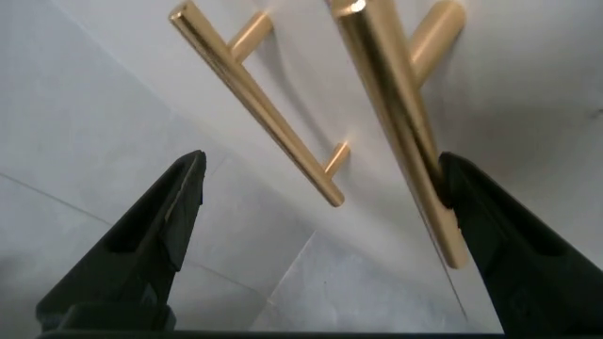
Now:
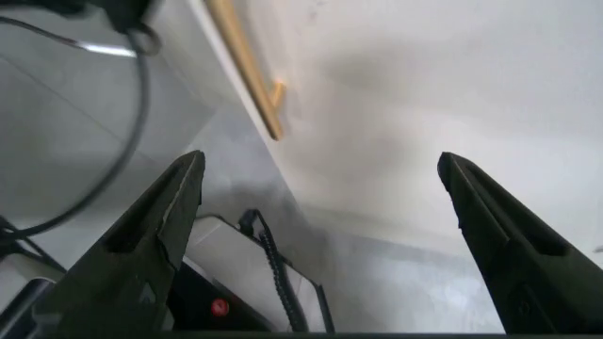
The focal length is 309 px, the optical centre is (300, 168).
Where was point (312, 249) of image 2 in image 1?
out of view
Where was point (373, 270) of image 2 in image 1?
out of view
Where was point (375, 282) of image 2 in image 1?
out of view
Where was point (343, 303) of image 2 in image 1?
out of view
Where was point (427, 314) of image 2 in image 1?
out of view
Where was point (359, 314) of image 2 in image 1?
out of view
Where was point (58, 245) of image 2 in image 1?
out of view
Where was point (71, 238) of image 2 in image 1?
out of view
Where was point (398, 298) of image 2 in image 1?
out of view
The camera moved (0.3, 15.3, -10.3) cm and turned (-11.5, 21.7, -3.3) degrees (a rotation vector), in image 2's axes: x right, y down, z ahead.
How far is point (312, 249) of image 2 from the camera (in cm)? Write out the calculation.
Match in image 1: out of view, so can't triangulate
Estimated depth ≈ 77.9 cm
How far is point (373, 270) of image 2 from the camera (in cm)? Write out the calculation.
Match in image 1: out of view, so can't triangulate
Estimated depth ≈ 73.9 cm
